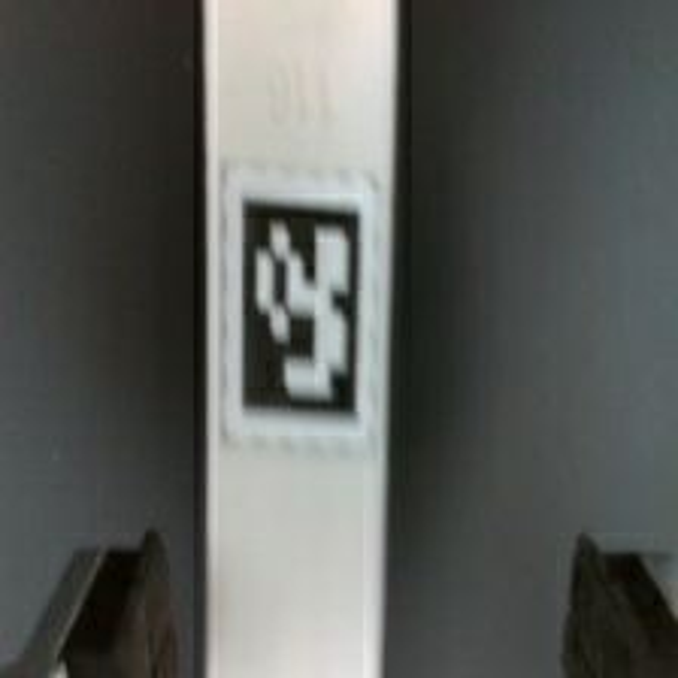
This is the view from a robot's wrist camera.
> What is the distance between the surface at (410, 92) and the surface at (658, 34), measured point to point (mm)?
61
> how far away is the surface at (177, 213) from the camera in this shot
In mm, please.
110
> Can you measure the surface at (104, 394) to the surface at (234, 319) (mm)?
48
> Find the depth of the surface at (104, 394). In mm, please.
112
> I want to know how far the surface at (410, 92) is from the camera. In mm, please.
112
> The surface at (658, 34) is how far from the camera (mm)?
115
